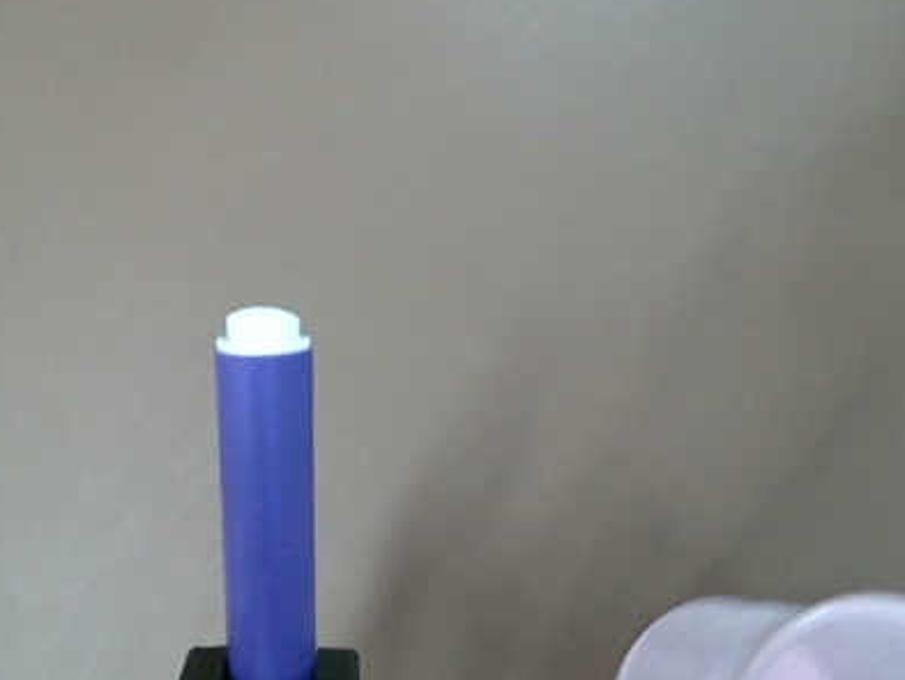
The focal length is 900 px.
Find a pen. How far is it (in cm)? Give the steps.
Location: (268, 565)
Edge pixels: (226, 607), (313, 607)
Apparent size = 313 − 226 = 87 px
Actual size ≈ 1.4 cm
Depth = focal length × actual size / apparent size = 900 × 1.4 / 87 = 14.5 cm
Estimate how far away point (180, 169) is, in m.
0.357
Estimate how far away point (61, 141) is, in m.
0.357
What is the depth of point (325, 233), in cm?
35.2
